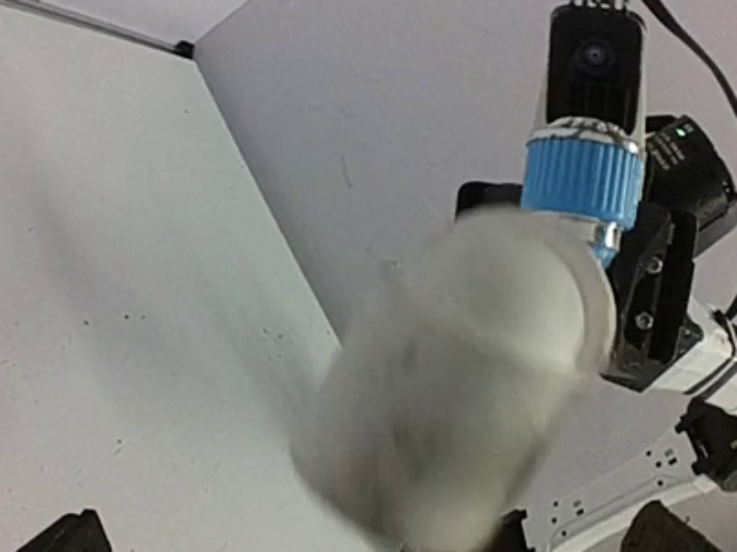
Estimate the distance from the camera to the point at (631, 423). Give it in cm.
roughly 75.0 centimeters
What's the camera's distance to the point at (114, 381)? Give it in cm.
roughly 45.2 centimeters
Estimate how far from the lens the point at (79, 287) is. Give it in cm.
roughly 46.4 centimeters
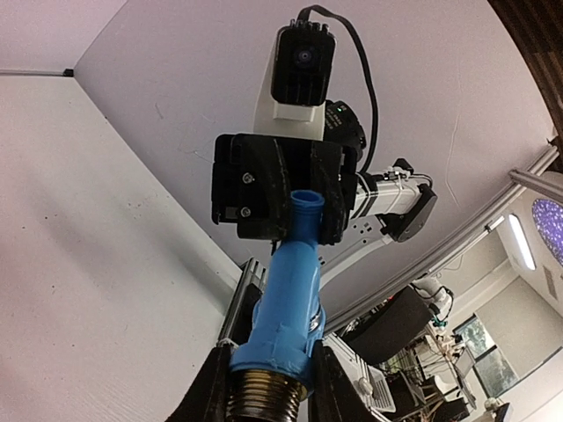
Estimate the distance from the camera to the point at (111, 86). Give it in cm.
roughly 67.5 centimeters
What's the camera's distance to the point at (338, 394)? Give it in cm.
roughly 6.5 centimeters
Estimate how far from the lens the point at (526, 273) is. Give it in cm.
roughly 391.8 centimeters
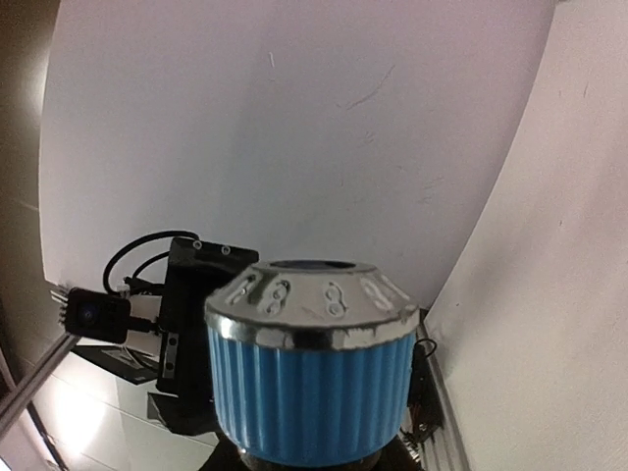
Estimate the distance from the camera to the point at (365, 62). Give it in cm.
roughly 51.8 centimeters
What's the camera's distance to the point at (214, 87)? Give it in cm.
roughly 55.4 centimeters
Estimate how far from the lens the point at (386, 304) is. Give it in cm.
roughly 5.9 centimeters
